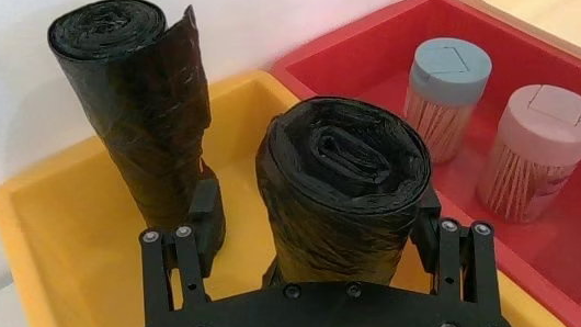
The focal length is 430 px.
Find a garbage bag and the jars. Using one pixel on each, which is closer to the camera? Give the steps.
Garbage bag: at (341, 167), depth ≈ 13.1 cm
Jars: at (547, 150), depth ≈ 23.7 cm
Comparison: 13.1 < 23.7
Closer to the camera: garbage bag
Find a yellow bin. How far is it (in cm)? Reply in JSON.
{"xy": [49, 245], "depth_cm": 25.0}
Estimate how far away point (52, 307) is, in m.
0.19
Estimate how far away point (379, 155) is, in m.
0.14
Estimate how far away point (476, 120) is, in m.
0.35
